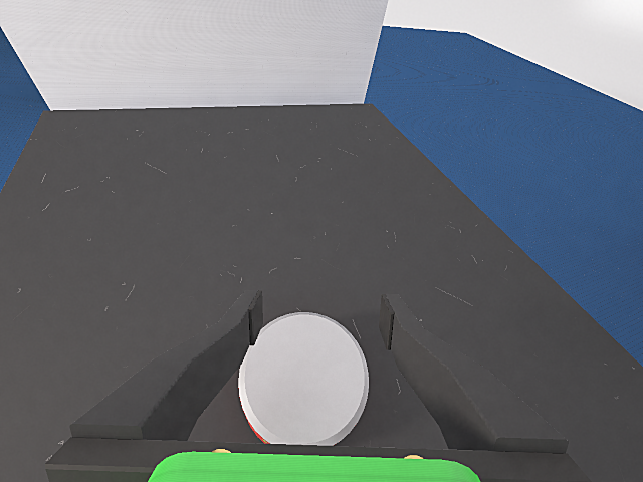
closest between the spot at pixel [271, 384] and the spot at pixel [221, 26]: the spot at pixel [271, 384]
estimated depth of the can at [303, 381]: 0.173 m
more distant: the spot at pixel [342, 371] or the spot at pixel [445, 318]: the spot at pixel [445, 318]
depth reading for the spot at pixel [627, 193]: 1.752 m
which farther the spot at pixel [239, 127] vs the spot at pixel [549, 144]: the spot at pixel [549, 144]
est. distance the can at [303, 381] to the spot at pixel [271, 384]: 0.020 m
